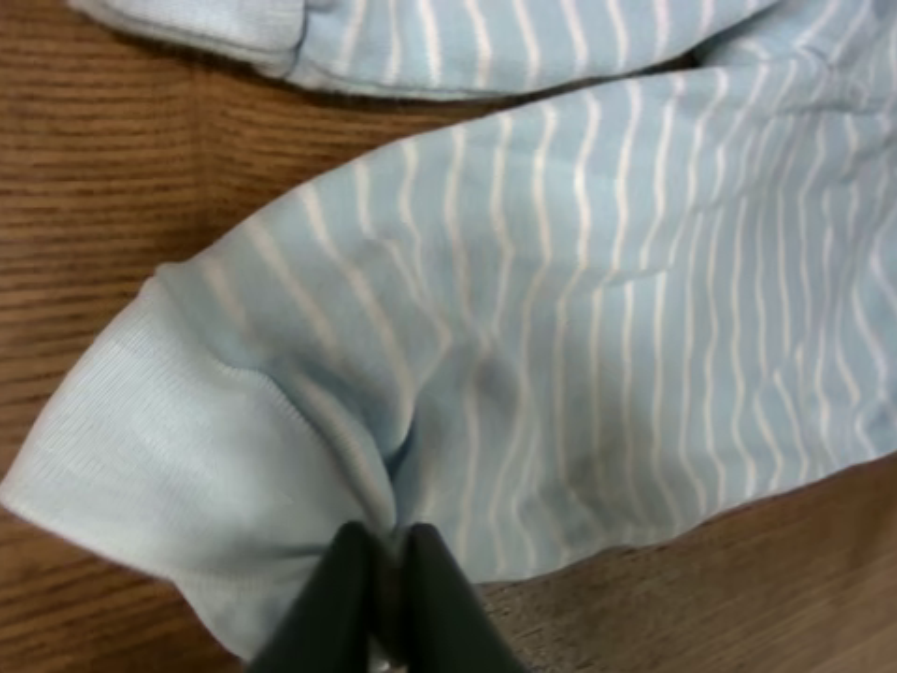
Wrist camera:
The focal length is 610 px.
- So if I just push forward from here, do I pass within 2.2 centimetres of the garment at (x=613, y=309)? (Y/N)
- N
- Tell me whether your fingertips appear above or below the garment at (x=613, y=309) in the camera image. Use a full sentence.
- In the camera image, the fingertips are below the garment at (x=613, y=309).
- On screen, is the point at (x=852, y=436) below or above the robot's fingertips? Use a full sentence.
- The point at (x=852, y=436) appears above the robot's fingertips in the picture.
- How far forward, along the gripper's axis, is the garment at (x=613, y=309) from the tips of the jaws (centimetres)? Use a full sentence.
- Moving straight along its axis, the tool tip reaches the level of the garment at (x=613, y=309) after 5.2 centimetres.
